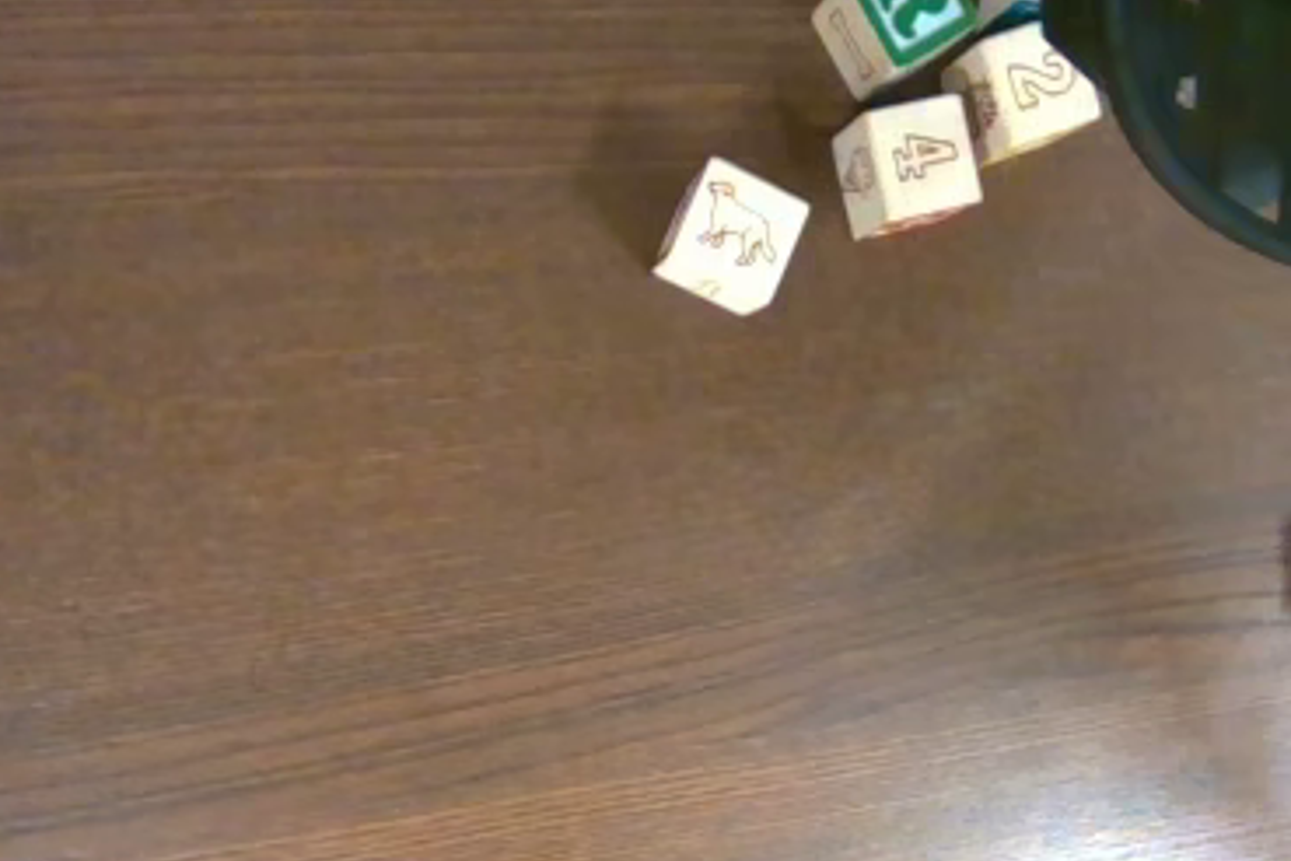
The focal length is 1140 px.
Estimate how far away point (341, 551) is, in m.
0.317
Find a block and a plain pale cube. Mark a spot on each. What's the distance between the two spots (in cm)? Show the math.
Block: pixel (893, 15), depth ≈ 30.8 cm
Plain pale cube: pixel (739, 222), depth ≈ 30.3 cm
Gap across the image ≈ 7.2 cm
Depth gap = 30.8 - 30.3 = 0.5 cm
Straight-line distance = √(gap across the image² + depth gap²) = √(7.2² + 0.5²) = 7.2 cm
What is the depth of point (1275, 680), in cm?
38.1
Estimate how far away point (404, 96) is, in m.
0.313
